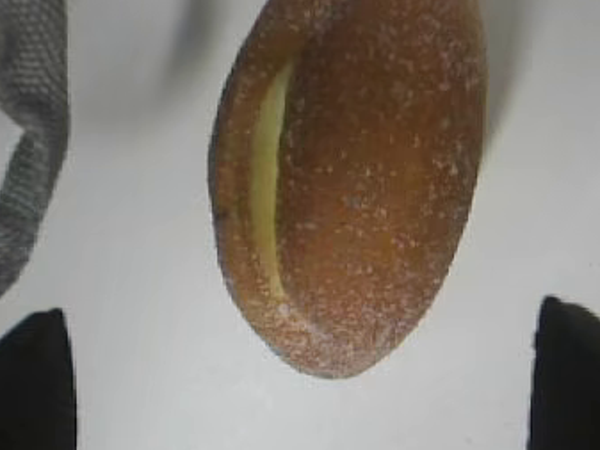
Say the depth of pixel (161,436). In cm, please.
Roughly 26.8 cm.
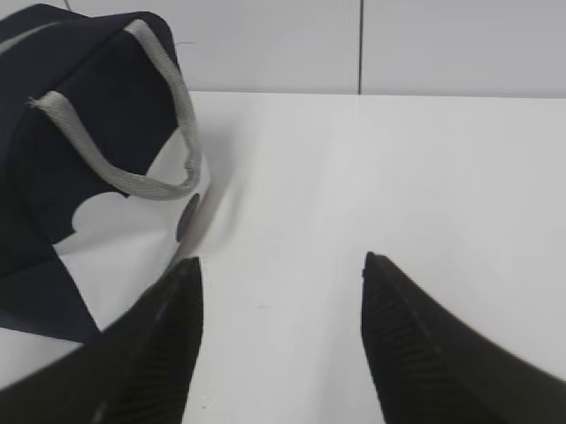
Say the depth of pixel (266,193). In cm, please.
Roughly 47.0 cm.
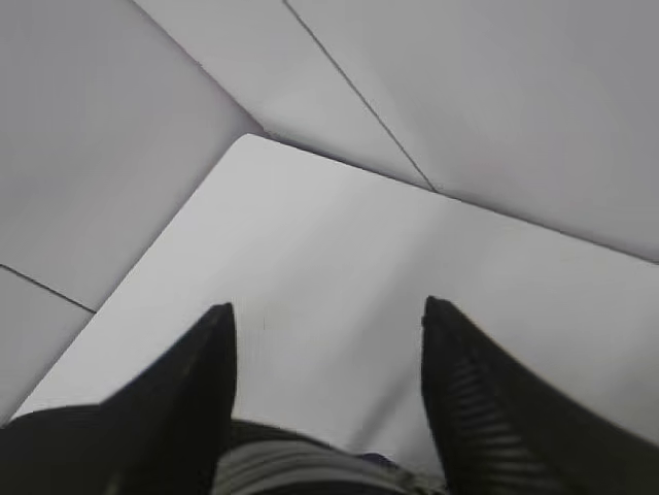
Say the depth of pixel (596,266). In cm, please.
Roughly 29.2 cm.
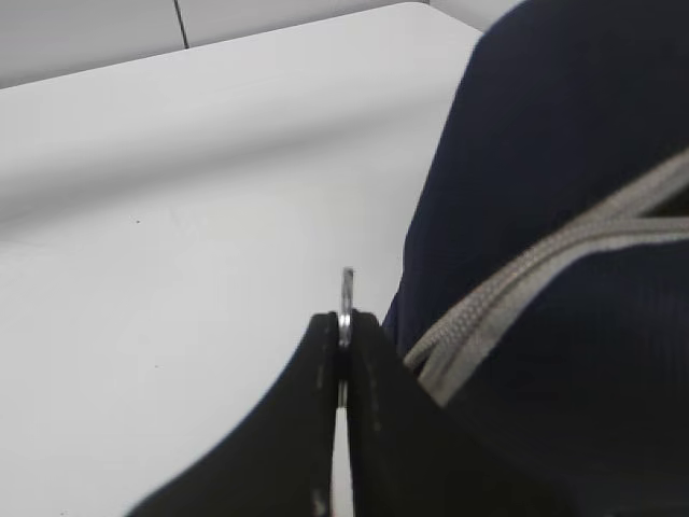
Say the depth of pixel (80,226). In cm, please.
Roughly 41.7 cm.
